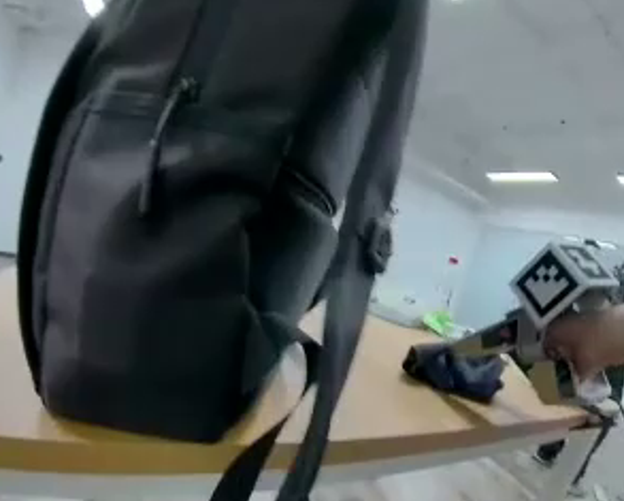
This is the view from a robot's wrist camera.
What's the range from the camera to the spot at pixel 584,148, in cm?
It's 394.1 centimetres away.
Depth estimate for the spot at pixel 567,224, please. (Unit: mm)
Maybe 4559 millimetres.
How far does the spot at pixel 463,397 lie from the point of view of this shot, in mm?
It's 354 millimetres away.
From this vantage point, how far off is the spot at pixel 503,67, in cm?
Approximately 344.4 centimetres.
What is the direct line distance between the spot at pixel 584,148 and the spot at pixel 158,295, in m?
About 5.775 metres.
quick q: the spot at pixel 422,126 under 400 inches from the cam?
Yes.
